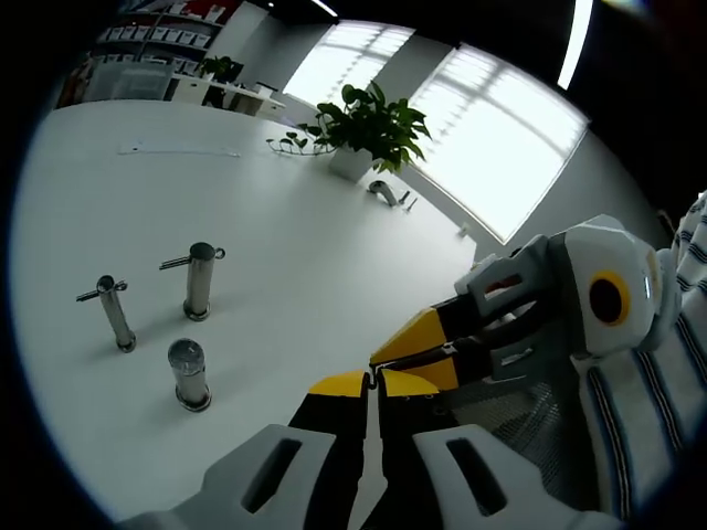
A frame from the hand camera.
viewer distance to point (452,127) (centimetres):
201
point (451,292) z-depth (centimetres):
53
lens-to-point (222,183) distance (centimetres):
31
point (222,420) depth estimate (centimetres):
11
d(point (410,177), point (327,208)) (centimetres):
204
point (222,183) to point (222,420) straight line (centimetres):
34
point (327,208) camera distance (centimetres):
47
